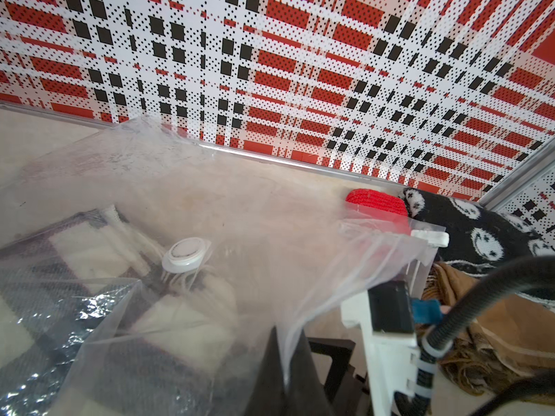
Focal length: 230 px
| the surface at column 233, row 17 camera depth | 372 mm. |
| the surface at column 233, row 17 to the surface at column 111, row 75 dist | 242 mm. |
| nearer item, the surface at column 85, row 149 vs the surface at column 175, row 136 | The surface at column 85, row 149. |
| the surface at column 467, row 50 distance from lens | 411 mm. |
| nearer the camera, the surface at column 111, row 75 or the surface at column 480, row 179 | The surface at column 111, row 75. |
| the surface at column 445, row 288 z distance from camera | 345 mm. |
